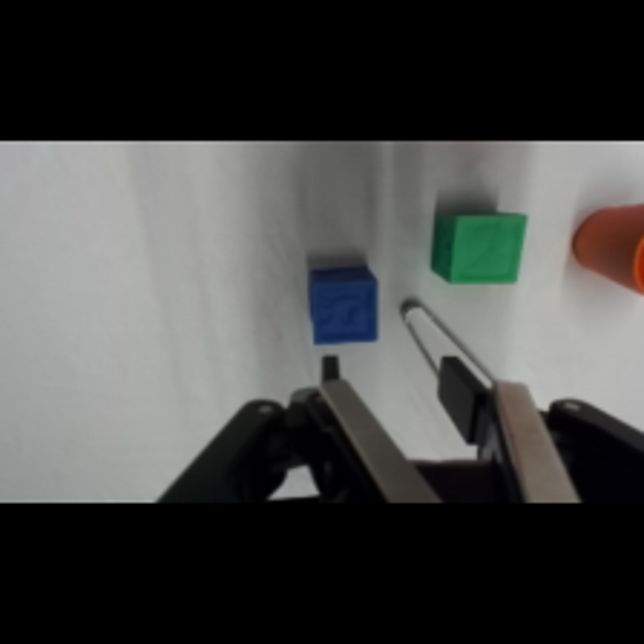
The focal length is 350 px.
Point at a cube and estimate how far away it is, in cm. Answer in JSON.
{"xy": [343, 300], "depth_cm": 28.7}
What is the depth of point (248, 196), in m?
0.306
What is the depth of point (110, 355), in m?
0.351
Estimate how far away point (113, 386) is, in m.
0.363
